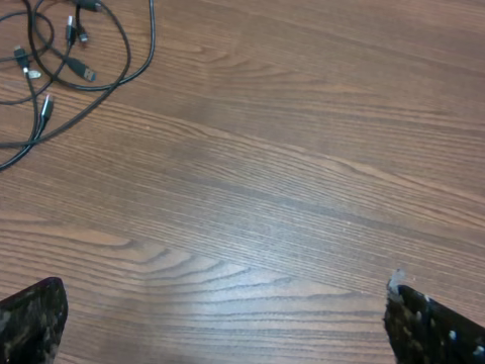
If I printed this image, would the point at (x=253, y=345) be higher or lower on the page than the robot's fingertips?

In the image, the point at (x=253, y=345) appears lower than the robot's fingertips.

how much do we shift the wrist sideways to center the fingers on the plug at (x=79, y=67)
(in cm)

Around 19.6 cm to the left.

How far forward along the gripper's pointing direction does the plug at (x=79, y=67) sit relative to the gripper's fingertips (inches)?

Looks like 14.6 in.

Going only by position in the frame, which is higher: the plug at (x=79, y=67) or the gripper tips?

The plug at (x=79, y=67) is higher in the frame.

